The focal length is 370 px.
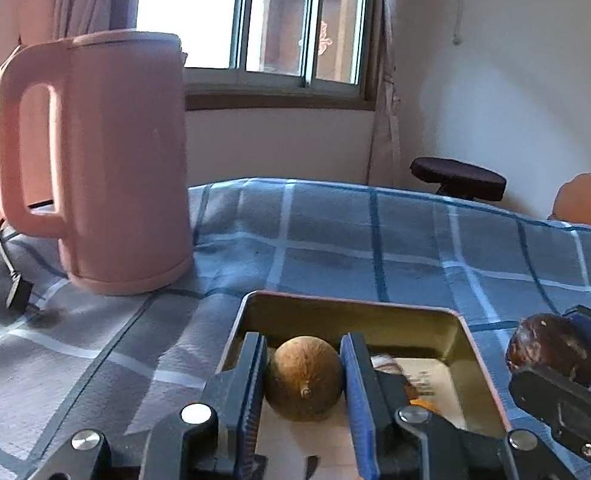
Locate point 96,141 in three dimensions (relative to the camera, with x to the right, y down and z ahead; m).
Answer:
(-0.159, -0.080, 0.259)

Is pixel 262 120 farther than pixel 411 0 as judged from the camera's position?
No

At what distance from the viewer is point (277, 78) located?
162.6 cm

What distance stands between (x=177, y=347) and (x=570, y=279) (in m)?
0.472

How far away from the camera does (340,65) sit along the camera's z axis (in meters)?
2.151

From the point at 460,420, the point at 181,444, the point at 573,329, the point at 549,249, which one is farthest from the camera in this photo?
the point at 549,249

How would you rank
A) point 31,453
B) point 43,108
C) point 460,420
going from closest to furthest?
point 31,453 → point 460,420 → point 43,108

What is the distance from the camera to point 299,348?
0.355 feet

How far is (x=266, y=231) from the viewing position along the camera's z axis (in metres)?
0.411

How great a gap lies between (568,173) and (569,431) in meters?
2.655

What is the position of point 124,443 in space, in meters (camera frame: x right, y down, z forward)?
(-0.039, 0.046, 0.068)

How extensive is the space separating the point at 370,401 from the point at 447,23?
2.828m

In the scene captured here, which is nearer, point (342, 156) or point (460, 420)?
point (460, 420)

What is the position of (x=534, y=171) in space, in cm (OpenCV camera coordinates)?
(164.7, -48.1, 214.0)

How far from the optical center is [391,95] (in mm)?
2324

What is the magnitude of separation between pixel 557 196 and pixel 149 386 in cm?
234.3

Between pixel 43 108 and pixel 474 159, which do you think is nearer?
pixel 43 108

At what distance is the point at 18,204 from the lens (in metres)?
0.239

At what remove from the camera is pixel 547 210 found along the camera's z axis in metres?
2.150

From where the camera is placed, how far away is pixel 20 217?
243 mm

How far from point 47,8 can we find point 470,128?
252.8 centimetres

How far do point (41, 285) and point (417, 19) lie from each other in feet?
9.276

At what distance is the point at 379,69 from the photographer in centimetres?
227.7
